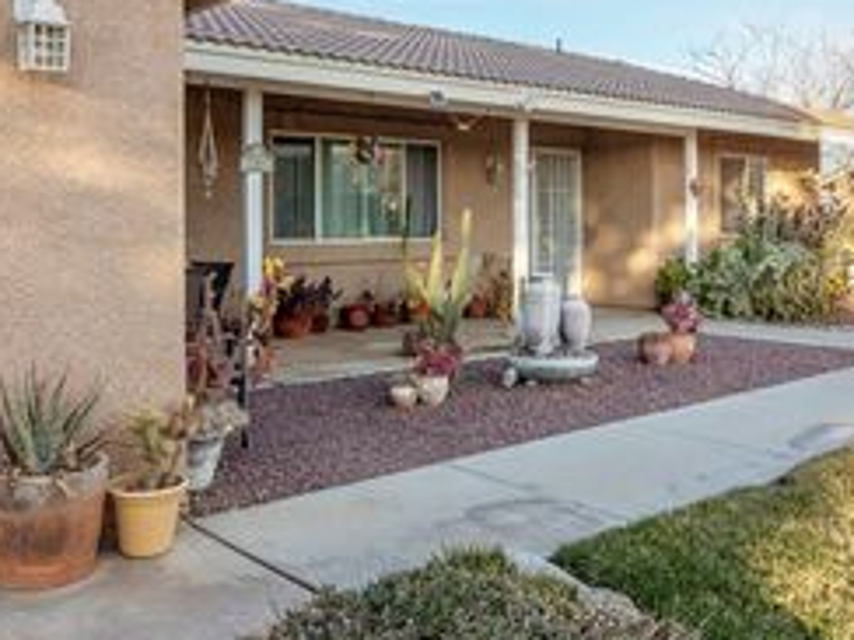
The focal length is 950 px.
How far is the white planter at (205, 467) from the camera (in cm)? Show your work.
Opposite edges: (208, 436), (201, 493)
Real size ≈ 33.8 cm
Size in pixels = √((208 - 201)² + (493 - 436)²) = 57 px
Depth = focal length × real size / size in pixels = 950 × 33.8 / 57 = 563.3 cm
